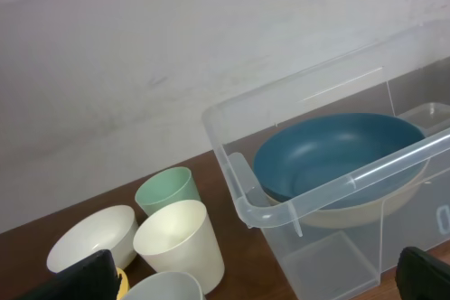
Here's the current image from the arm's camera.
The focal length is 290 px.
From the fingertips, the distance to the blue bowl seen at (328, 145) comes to 352 mm.
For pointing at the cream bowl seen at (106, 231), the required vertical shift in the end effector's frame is down.
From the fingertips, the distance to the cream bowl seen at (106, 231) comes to 423 mm.
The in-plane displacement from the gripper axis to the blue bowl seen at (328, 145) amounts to 99 mm to the right and 97 mm down.
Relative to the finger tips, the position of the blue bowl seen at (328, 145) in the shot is higher.
